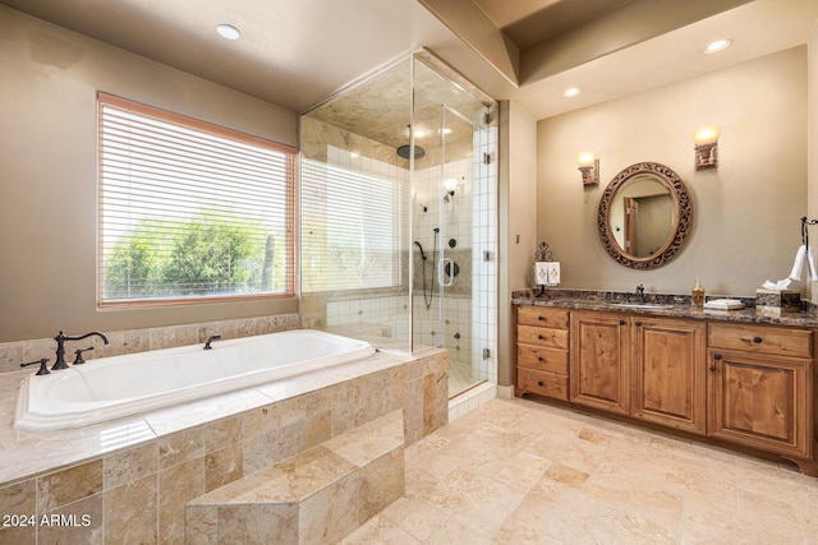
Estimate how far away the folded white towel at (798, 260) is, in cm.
211.1
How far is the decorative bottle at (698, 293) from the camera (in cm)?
253.8
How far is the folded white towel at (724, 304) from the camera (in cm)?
236.7
